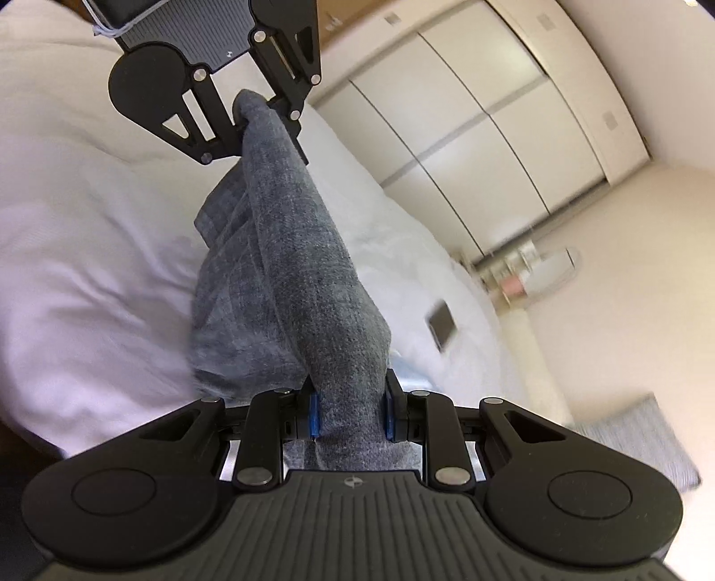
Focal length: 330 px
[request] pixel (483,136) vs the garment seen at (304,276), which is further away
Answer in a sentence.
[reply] Of the pair pixel (483,136) and the garment seen at (304,276), the one farther out is pixel (483,136).
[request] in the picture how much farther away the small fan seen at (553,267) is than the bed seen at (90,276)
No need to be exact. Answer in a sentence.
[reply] Along the optical axis, the small fan seen at (553,267) is offset behind the bed seen at (90,276) by 1.7 metres.
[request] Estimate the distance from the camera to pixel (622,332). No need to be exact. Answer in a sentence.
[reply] Judging by eye, pixel (622,332) is 1.2 metres from the camera.
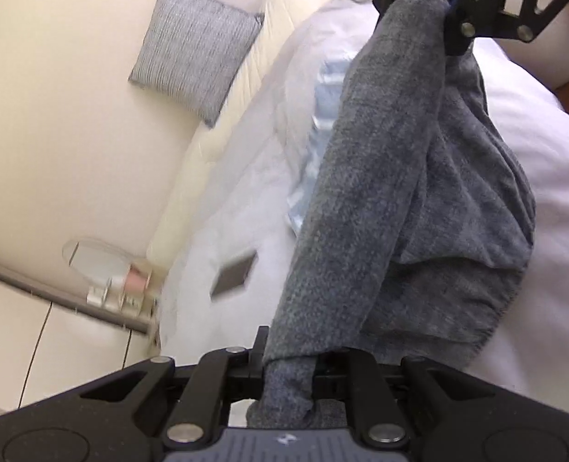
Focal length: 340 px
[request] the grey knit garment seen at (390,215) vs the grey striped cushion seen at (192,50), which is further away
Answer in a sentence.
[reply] Of the pair the grey knit garment seen at (390,215) and the grey striped cushion seen at (192,50), the one farther out is the grey striped cushion.
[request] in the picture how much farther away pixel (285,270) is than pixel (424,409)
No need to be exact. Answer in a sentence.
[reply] Along the optical axis, pixel (285,270) is offset behind pixel (424,409) by 0.5 metres.
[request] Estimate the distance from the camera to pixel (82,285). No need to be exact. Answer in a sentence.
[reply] Judging by eye, pixel (82,285) is 2.0 metres from the camera.
